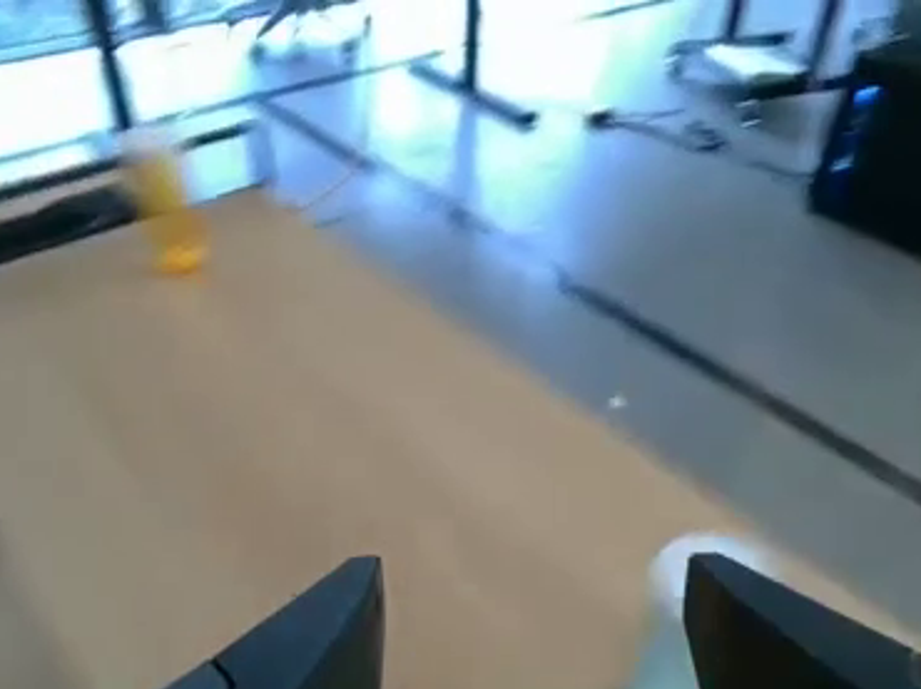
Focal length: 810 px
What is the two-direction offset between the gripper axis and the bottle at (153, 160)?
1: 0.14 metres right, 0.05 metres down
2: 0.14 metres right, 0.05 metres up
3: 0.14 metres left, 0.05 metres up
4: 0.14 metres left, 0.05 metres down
3
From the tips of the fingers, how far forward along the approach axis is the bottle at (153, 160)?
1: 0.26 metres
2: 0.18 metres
1
